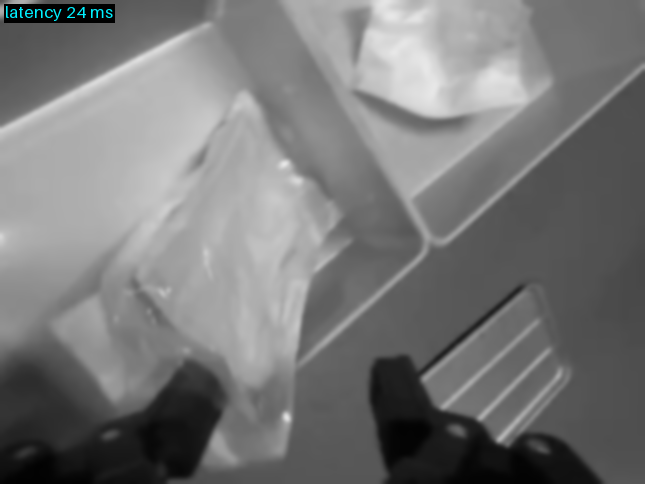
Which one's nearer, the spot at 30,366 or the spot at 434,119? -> spot at 30,366
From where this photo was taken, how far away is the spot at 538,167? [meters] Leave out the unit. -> 0.458
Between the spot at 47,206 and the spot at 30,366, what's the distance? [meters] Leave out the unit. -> 0.113
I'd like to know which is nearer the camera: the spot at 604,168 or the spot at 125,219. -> spot at 125,219
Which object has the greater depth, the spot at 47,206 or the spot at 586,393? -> spot at 586,393
